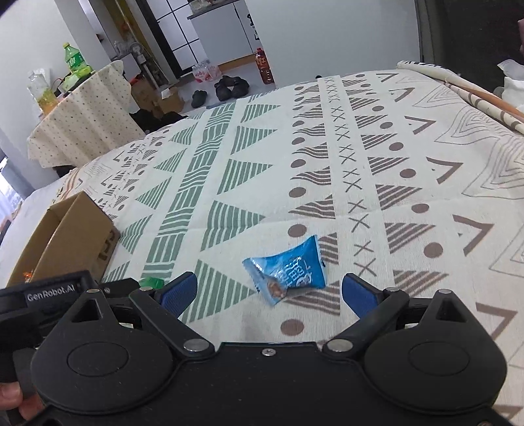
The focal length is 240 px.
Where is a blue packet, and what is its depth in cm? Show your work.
Pixel: (295, 268)
Endpoints: (254, 283), (321, 260)
Span in pixels = sqrt((321 - 254)^2 + (283 - 260)^2) = 71 px
True span: about 5.5 cm
Distance from the camera = focal length * true span / span in pixels = 240 * 5.5 / 71 = 18.6 cm
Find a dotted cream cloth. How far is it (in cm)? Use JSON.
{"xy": [91, 122], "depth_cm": 69.1}
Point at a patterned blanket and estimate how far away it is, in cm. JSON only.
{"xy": [406, 181], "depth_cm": 21.6}
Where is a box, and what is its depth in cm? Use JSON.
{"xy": [75, 237], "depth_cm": 24.2}
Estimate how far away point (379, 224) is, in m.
0.203
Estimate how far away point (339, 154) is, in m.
0.274
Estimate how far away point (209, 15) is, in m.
1.787
